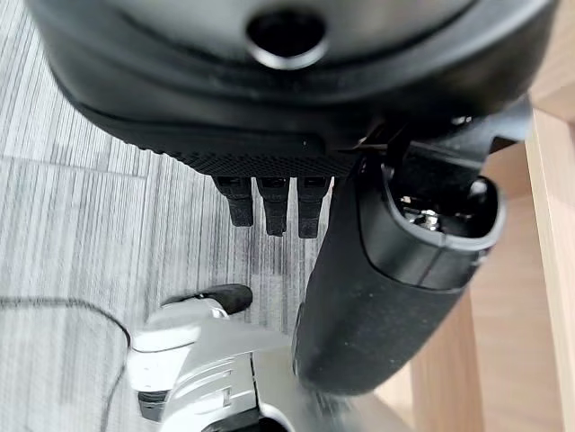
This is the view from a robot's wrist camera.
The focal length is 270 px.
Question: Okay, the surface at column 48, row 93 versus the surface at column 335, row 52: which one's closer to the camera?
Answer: the surface at column 335, row 52

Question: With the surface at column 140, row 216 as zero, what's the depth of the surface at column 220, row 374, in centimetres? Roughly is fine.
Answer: -42 cm

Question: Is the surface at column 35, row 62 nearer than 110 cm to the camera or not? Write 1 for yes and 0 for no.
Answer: 1

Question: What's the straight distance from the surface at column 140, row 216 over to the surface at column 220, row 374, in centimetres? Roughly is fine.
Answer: 52 cm

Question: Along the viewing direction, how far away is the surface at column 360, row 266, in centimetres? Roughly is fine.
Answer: 6 cm

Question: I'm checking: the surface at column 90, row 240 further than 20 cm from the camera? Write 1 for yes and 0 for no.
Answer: 1

